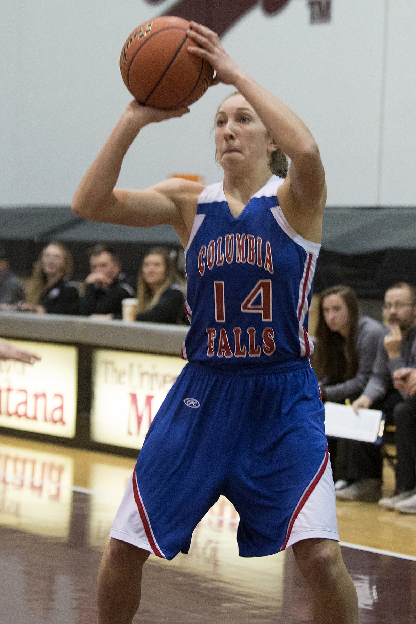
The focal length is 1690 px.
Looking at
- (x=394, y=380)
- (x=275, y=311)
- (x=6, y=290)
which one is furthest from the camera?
(x=6, y=290)

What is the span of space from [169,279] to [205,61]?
29.4 feet

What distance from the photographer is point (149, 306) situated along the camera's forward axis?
14.2 metres

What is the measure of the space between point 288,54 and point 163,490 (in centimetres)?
1696

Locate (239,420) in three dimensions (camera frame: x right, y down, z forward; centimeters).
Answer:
(10, 33, 511)

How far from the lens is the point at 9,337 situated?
14.6m

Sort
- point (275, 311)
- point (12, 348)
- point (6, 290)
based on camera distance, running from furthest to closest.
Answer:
point (6, 290) → point (12, 348) → point (275, 311)

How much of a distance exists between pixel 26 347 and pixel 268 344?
9.51 meters

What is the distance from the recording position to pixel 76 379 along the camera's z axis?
45.6 feet

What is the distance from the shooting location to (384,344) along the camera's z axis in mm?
11437

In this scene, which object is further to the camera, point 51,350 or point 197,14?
point 197,14

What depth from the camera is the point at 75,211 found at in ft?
17.3

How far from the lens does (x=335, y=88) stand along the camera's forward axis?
68.0ft

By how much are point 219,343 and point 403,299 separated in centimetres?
645

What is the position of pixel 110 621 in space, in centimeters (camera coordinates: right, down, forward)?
(-29, 92, 502)

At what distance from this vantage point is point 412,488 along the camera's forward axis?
36.2 ft

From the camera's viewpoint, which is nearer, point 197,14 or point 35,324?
point 35,324

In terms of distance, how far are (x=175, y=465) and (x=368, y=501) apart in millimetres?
6508

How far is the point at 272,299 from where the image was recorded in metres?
5.08

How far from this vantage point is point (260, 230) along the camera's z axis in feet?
16.8

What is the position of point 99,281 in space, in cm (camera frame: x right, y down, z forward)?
(-100, -28, 1555)

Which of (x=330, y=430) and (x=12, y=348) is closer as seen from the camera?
(x=12, y=348)

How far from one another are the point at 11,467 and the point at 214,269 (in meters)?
7.44
